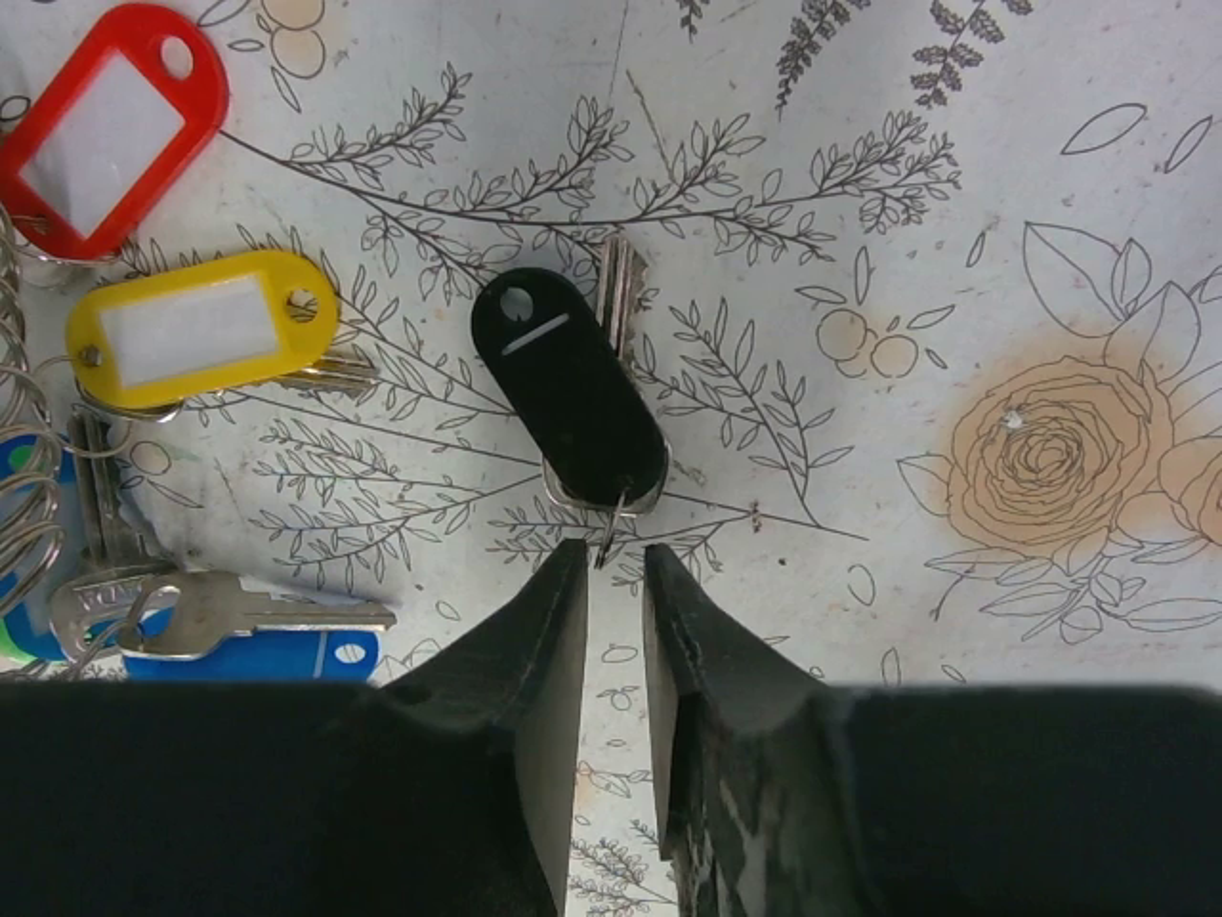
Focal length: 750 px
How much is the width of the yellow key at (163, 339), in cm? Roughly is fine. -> ~2 centimetres
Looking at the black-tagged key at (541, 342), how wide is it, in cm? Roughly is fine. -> ~2 centimetres
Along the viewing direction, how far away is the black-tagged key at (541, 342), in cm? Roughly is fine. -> ~13 centimetres
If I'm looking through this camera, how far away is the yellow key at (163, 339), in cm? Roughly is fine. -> ~13 centimetres
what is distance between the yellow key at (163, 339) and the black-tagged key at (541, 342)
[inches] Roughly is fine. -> ~3 inches
